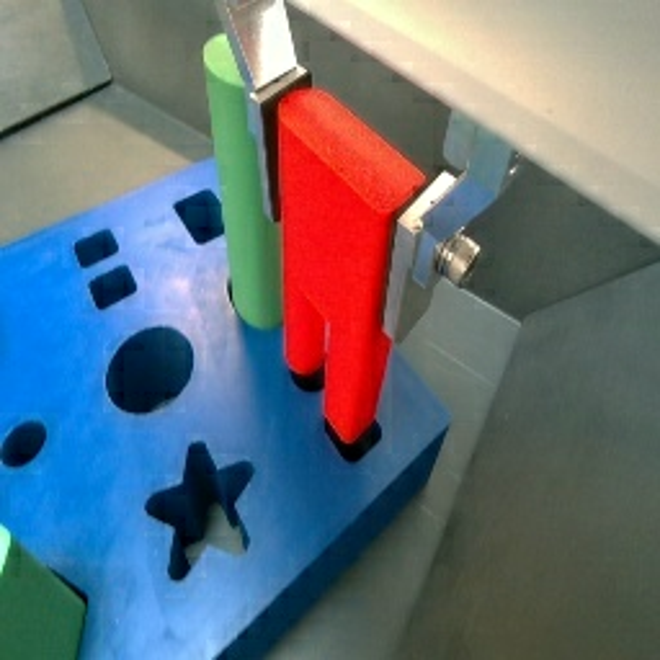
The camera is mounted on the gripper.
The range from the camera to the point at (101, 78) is 46.2 centimetres.
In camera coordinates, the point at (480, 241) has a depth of 29.5 centimetres.
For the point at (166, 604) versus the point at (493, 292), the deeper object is the point at (493, 292).
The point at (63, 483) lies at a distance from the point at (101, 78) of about 42.1 centimetres.
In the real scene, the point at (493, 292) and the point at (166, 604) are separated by 26.3 centimetres, point to point.
